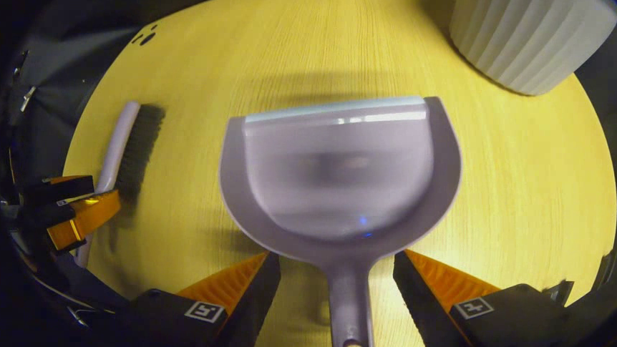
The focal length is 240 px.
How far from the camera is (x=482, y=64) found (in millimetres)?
177

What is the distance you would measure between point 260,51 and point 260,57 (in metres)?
0.01

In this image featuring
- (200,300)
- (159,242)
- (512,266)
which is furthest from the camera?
(159,242)

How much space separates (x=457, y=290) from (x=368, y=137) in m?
0.12

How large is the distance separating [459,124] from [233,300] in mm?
246

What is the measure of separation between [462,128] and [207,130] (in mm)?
272

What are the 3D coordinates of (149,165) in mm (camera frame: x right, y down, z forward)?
(-202, -7, 240)

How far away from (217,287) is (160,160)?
0.696 feet

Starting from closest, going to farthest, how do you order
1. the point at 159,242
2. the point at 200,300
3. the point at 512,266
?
the point at 200,300 < the point at 512,266 < the point at 159,242

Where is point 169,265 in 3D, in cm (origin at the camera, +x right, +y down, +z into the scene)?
(-15.6, 11.7, 19.9)

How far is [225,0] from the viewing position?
32.4 cm

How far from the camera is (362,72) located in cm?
22.5

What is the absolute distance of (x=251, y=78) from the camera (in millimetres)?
244

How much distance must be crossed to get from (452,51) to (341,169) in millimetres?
243

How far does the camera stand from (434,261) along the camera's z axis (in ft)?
0.36

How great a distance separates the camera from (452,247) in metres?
0.16

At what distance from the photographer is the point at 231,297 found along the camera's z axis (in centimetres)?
8.9

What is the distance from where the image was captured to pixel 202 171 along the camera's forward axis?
224 millimetres

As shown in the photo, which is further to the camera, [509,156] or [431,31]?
[431,31]

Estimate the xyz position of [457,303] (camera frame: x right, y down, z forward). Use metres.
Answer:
(0.058, 0.063, 0.065)

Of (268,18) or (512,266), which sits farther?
(268,18)

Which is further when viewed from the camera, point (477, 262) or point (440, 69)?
point (440, 69)

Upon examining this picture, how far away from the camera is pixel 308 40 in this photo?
0.823 feet
